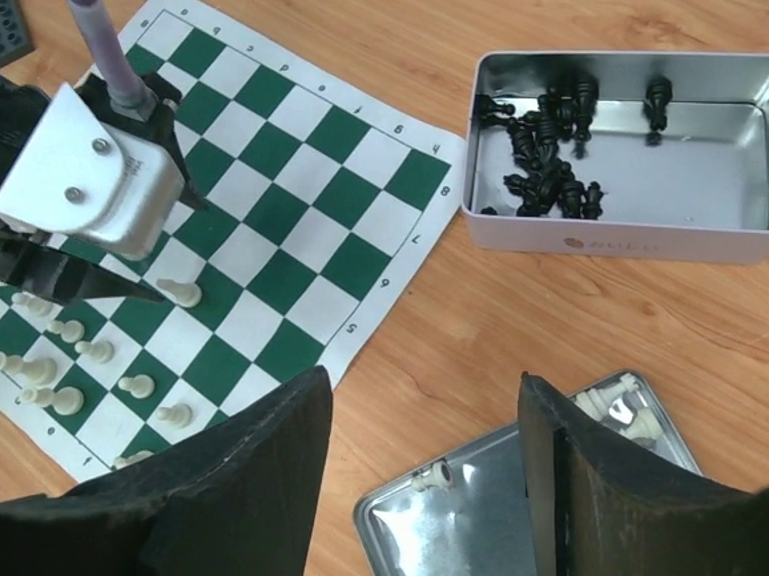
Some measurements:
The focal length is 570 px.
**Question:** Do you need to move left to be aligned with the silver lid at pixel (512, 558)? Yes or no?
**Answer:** no

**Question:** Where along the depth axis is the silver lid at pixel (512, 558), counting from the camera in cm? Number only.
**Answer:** 32.8

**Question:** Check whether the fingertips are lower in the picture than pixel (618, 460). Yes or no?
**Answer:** no

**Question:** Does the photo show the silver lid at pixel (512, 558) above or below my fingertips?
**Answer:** below

